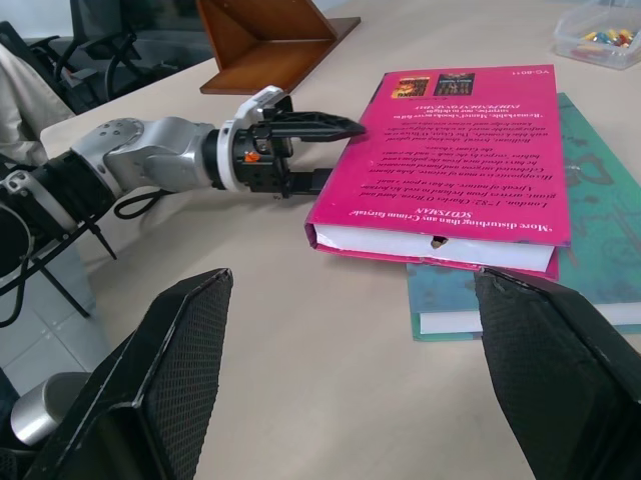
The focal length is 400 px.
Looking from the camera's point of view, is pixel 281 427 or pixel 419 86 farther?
pixel 419 86

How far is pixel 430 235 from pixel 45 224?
30.0cm

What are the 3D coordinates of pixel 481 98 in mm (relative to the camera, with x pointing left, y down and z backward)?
(-139, -120, -329)

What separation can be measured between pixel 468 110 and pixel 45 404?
461mm

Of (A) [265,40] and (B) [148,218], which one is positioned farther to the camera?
(A) [265,40]

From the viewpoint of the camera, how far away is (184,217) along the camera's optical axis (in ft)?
1.337

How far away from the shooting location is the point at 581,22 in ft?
1.611

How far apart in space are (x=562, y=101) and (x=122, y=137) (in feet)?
1.299

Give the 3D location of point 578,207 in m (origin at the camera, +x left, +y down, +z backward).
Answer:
(-0.178, -0.023, -0.266)

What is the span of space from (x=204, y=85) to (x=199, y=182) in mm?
367

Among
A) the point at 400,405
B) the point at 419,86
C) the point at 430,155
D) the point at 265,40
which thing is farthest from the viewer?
the point at 265,40

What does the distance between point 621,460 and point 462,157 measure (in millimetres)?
249

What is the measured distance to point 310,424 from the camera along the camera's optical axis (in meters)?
0.232

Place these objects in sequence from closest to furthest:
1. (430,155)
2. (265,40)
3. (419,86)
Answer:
(430,155), (419,86), (265,40)

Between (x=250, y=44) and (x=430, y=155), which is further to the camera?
(x=250, y=44)

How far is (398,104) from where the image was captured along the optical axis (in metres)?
0.353

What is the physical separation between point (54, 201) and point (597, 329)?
0.370m

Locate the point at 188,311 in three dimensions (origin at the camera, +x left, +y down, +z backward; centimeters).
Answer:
(2.4, 1.3, -7.3)

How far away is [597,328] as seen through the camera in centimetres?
6.5

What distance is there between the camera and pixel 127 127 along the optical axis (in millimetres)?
357

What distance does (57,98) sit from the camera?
1367mm

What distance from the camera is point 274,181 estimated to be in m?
0.349

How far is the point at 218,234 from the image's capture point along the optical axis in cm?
37.7
